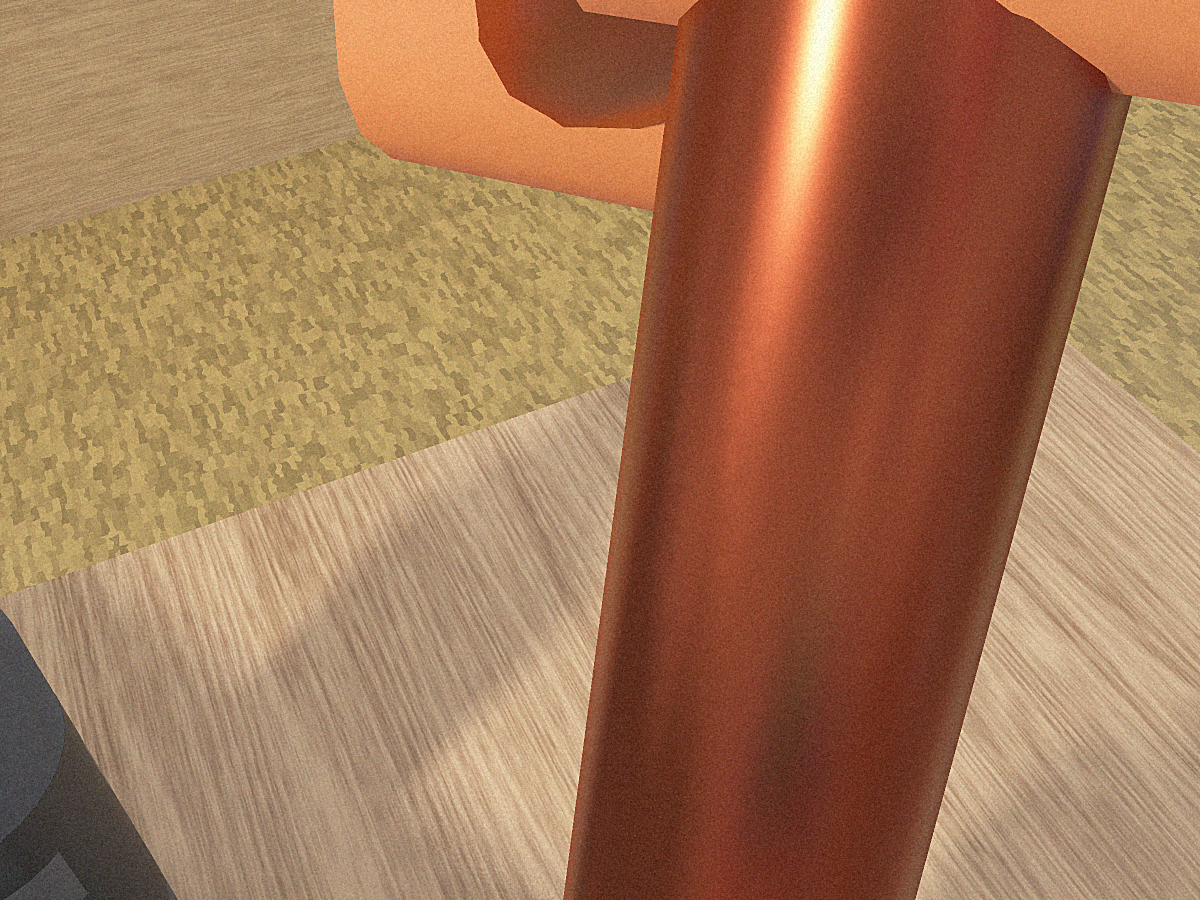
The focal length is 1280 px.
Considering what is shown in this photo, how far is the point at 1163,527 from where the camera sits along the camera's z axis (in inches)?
24.17

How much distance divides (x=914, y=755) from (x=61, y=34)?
2466 mm

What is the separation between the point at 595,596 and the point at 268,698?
0.505 ft

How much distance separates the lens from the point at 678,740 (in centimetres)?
20.2

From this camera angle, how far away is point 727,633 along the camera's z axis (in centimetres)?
19.2

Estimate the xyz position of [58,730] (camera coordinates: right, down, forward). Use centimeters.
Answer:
(-15.9, 8.2, 37.7)

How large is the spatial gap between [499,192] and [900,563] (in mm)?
2418

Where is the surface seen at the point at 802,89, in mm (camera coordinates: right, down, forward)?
(26, -46, 162)

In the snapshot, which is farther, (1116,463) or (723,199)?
(1116,463)

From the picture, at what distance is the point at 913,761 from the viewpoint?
20.3 centimetres

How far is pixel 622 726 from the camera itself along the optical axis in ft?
0.698

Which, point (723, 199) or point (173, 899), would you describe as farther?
point (173, 899)

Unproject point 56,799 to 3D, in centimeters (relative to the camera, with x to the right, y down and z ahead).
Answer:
(-15.8, 10.2, 37.3)

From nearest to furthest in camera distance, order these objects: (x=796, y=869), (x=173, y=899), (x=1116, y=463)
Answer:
(x=796, y=869) → (x=173, y=899) → (x=1116, y=463)

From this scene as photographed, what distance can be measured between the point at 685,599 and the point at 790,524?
22 mm

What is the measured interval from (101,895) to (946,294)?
0.351 metres

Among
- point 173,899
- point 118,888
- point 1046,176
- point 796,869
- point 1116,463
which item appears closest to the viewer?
point 1046,176

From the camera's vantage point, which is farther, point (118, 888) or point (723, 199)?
point (118, 888)

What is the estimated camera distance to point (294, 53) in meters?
2.530

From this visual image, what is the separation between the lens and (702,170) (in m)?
0.177

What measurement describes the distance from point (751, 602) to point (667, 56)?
107mm

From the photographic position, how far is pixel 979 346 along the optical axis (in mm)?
173

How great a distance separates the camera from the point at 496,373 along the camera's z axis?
7.043ft
